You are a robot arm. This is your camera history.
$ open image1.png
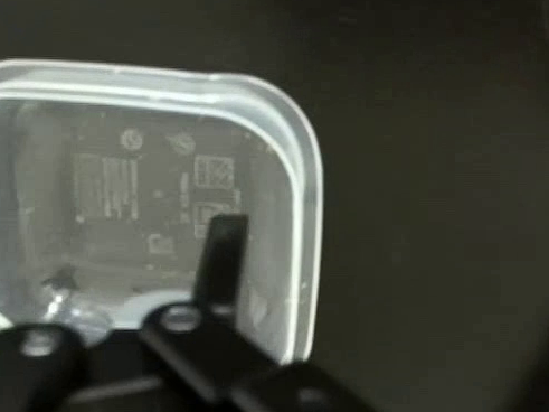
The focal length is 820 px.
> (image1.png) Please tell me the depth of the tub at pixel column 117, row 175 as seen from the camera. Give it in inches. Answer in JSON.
{"result_in": 9}
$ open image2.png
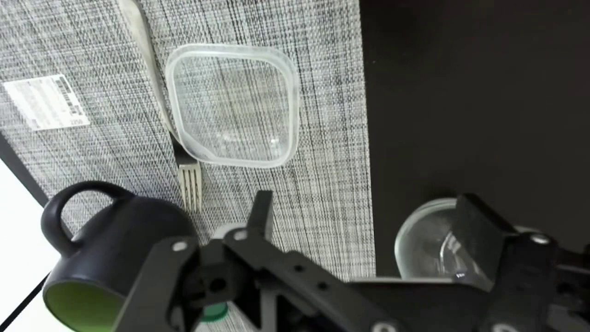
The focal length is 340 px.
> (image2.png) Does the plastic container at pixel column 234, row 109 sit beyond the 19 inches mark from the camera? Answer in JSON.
{"result": false}
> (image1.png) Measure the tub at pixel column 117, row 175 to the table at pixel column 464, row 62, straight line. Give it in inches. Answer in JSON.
{"result_in": 4}
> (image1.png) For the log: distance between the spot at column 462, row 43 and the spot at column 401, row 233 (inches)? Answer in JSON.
{"result_in": 2}
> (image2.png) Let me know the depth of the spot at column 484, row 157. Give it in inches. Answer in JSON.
{"result_in": 10}
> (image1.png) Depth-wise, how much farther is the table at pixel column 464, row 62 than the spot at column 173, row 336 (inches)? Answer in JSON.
{"result_in": 3}
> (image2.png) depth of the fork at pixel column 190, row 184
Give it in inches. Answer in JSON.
{"result_in": 12}
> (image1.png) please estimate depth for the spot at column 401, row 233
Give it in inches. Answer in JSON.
{"result_in": 9}
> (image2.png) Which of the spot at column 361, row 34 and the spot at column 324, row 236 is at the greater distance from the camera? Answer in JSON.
{"result": "spot at column 324, row 236"}
